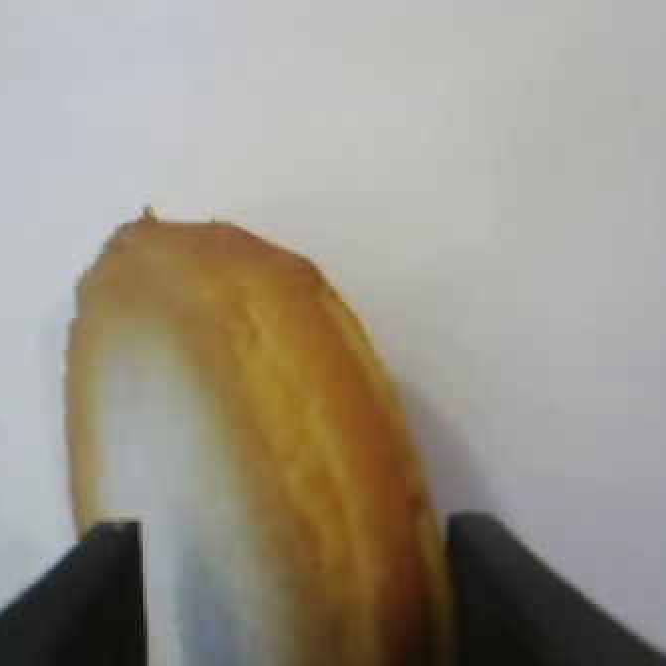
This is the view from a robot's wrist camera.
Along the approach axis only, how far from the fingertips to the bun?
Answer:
1.5 cm
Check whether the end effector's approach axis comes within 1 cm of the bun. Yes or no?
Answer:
no
